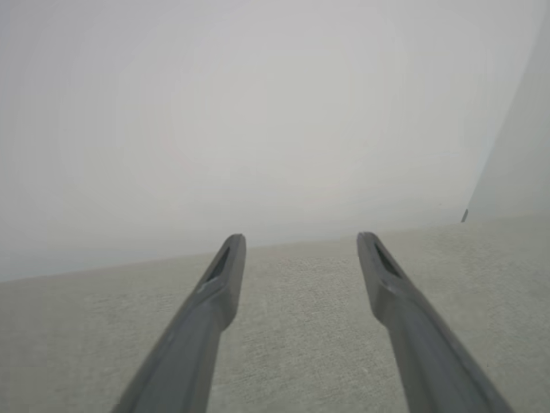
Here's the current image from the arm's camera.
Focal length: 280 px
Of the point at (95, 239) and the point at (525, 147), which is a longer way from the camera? point at (525, 147)
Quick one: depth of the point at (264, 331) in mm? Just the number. 247
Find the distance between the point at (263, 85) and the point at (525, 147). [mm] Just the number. 668
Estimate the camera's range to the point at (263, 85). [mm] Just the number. 405
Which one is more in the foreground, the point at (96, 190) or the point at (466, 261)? point at (466, 261)
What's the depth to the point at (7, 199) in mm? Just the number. 389
